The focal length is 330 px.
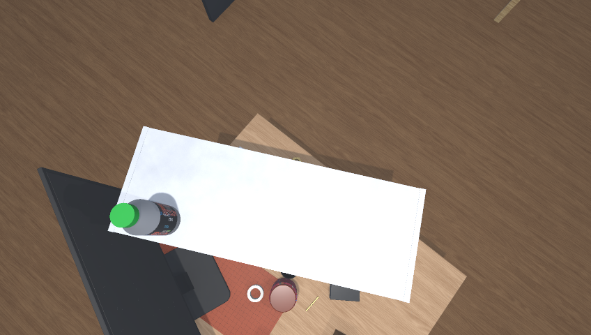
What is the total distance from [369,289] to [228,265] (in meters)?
0.617

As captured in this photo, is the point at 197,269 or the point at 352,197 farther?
the point at 197,269

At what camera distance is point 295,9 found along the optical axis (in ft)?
6.756

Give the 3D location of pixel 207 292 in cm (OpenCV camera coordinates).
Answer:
(-27.0, 38.3, 99.6)

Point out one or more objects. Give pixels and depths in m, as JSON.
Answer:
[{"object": "bottle", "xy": [146, 218], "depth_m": 0.424}, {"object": "monitor", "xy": [131, 265], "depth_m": 0.695}, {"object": "jar", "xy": [283, 295], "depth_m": 0.885}]

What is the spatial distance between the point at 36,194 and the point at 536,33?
3.117 m

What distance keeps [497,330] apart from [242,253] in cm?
176.3

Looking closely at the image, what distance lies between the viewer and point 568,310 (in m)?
1.701

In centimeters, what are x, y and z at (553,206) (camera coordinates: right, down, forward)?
(143.8, 21.9, 181.2)

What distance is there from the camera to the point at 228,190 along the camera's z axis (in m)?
0.544

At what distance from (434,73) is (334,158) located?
81.8cm

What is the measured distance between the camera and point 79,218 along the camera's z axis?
0.605 meters

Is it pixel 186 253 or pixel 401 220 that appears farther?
pixel 186 253

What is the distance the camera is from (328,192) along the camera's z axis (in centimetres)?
54.4

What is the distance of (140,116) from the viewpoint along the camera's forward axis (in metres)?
1.909

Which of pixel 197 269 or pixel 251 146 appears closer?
pixel 197 269

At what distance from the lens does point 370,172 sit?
1846mm

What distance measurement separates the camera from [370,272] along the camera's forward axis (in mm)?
518
